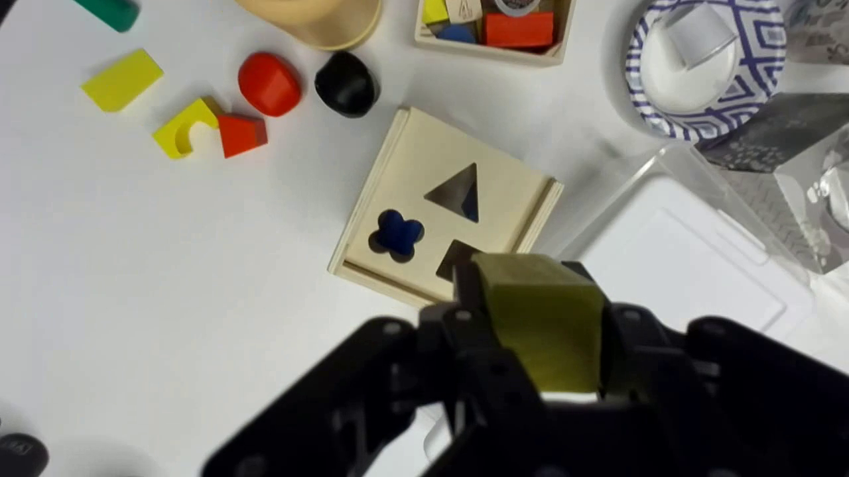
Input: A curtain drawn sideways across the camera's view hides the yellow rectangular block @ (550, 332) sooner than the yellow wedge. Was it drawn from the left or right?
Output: right
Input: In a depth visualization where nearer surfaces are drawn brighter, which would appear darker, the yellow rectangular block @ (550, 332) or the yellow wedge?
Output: the yellow wedge
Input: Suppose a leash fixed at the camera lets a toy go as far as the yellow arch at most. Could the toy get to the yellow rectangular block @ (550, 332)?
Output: yes
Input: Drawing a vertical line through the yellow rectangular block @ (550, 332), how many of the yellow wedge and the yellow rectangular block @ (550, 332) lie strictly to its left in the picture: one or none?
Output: one
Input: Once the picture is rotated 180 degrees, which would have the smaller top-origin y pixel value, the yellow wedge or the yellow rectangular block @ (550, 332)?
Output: the yellow rectangular block
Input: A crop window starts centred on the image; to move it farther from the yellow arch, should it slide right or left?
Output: right
